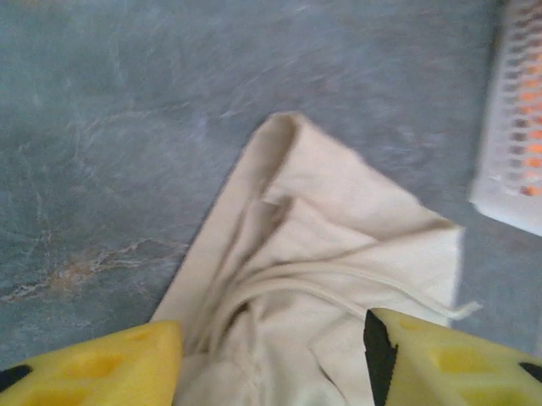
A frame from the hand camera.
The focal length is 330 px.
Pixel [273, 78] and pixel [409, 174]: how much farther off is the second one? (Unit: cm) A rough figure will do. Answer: 7
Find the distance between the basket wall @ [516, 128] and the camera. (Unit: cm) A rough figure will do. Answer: 26
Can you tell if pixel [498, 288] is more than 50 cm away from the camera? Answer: Nope
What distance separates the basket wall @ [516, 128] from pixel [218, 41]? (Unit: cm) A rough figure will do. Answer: 24
